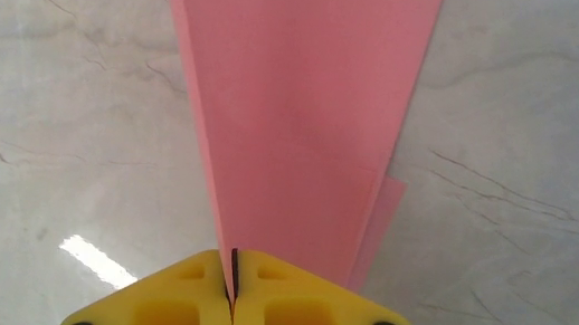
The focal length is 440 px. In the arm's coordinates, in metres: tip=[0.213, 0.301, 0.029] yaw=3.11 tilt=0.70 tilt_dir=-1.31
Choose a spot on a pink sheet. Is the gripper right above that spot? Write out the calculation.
Pink sheet: pixel (310, 41)
Spot straight below the gripper: (252, 262)
Gap right in the image ≈ 0.018 m
Gap up in the image ≈ 0.058 m
Image right, in the arm's axes = (cos(yaw), sin(yaw)) = (cos(3.11), sin(3.11)) = (-1.000, 0.032)
Image up, in the arm's axes = (-sin(yaw), cos(yaw)) = (-0.032, -1.000)
Move = gap right · image right + gap up · image up = 0.018 · (-1.000, 0.032) + 0.058 · (-0.032, -1.000) = (-0.020, -0.057) m
Goal = tip + move = (0.213, 0.301) + (-0.020, -0.057) = (0.193, 0.244) m
Length of the move = √((-0.020)² + (-0.057)²) = 0.060 m
Lined up (within 0.02 m)? 0.060 ≥ 0.02, so no
